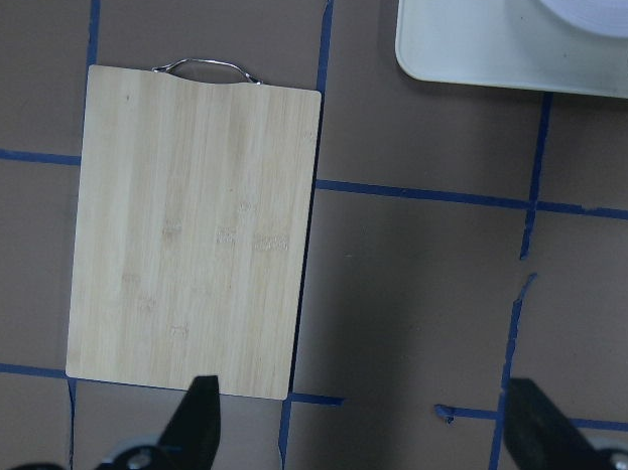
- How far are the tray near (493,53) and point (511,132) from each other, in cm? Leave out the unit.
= 8.4
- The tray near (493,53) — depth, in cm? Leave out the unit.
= 48.8
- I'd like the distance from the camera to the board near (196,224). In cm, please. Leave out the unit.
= 50.3
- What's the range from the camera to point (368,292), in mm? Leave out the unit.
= 514
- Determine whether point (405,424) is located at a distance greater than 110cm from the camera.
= no
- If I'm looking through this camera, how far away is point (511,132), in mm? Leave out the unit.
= 497
